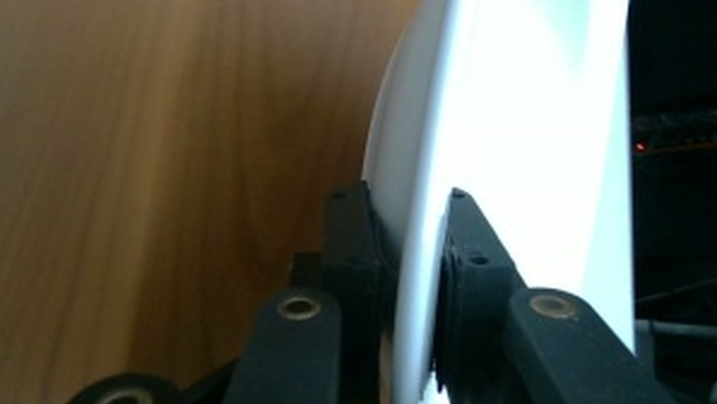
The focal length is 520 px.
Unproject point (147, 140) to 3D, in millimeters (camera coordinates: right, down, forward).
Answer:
(-58, -17, 142)

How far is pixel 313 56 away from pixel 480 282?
0.140 metres

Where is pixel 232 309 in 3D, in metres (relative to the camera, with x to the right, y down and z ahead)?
(-0.038, 0.032, 0.157)

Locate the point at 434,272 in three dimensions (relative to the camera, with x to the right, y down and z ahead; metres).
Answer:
(0.011, 0.010, 0.076)

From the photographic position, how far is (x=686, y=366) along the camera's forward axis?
1.607 m

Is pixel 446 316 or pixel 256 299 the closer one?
pixel 446 316

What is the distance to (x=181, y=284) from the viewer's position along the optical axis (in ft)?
0.479

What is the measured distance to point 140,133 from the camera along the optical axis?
0.460ft

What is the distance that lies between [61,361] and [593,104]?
0.173m

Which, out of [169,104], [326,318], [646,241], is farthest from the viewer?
[646,241]

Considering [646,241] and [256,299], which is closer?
[256,299]

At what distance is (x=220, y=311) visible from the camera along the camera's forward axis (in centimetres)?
15.4

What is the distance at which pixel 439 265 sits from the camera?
3.01 inches

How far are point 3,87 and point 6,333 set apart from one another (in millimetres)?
55

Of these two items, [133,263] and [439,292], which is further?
[133,263]

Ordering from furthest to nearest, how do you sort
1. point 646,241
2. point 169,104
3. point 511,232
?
1. point 646,241
2. point 511,232
3. point 169,104

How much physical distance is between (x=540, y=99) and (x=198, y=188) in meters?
0.112

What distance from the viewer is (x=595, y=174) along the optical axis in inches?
7.12

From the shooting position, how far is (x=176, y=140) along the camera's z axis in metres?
0.148

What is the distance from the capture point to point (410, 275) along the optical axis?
75 millimetres

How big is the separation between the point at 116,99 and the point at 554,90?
13.4 centimetres

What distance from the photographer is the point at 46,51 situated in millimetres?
124

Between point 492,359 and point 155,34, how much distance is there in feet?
0.411
